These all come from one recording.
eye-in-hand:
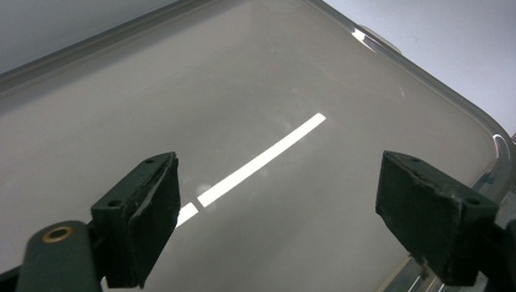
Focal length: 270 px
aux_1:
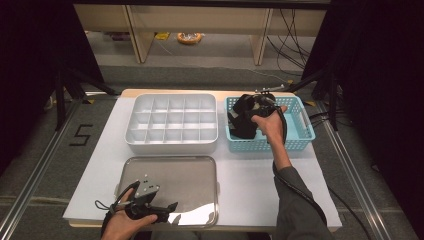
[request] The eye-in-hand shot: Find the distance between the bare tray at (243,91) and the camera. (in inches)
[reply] Seen from the camera, the bare tray at (243,91) lies at a depth of 6.7 inches.
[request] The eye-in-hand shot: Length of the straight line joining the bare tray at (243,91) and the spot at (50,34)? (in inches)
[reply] The bare tray at (243,91) and the spot at (50,34) are 4.9 inches apart.
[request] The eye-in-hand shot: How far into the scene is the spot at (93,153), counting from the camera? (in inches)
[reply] The distance from the camera to the spot at (93,153) is 5.6 inches.
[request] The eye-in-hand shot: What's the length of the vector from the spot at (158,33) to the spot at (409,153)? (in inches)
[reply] The 3D distance between the spot at (158,33) and the spot at (409,153) comes to 7.3 inches.
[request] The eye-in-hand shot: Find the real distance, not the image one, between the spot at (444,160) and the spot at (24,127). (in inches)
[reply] The spot at (24,127) lies at a distance from the spot at (444,160) of about 9.6 inches.
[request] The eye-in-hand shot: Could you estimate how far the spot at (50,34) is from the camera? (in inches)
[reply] The distance between the lens and the spot at (50,34) is 6.4 inches.
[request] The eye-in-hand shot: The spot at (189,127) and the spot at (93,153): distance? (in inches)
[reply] The direct distance between the spot at (189,127) and the spot at (93,153) works out to 2.1 inches.
